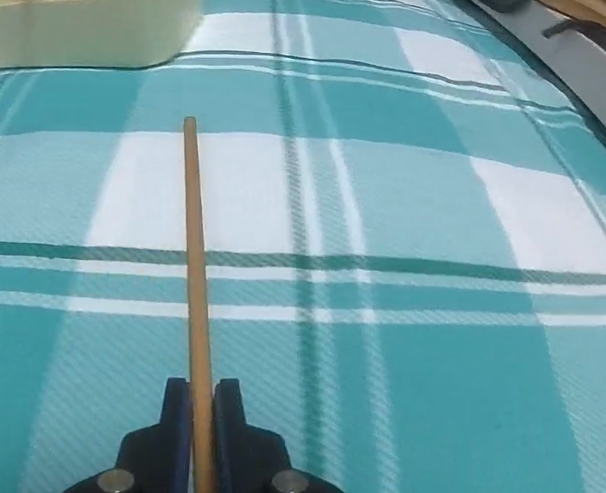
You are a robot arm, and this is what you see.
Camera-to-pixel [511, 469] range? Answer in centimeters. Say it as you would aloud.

twelve centimetres

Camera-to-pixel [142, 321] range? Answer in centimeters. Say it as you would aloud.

thirteen centimetres

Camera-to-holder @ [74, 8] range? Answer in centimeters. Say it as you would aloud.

twenty-one centimetres

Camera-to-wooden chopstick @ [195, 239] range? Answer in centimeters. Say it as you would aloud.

fifteen centimetres

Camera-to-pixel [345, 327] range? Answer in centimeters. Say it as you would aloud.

fifteen centimetres

